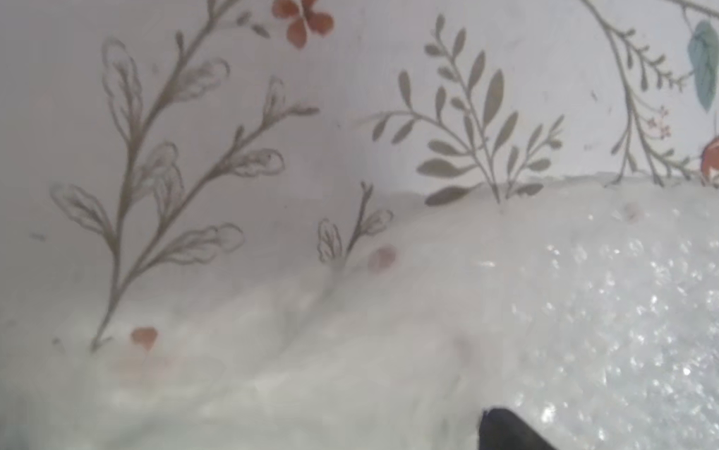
- the spot at 117,150 distance to camera: 81 millimeters.
- the spot at 146,45 distance to camera: 77 millimeters.
- the spot at 643,109 distance to camera: 129 millimeters.
- the spot at 415,109 distance to camera: 104 millimeters.
- the spot at 280,366 distance to camera: 109 millimeters.
- the spot at 379,276 distance to camera: 113 millimeters.
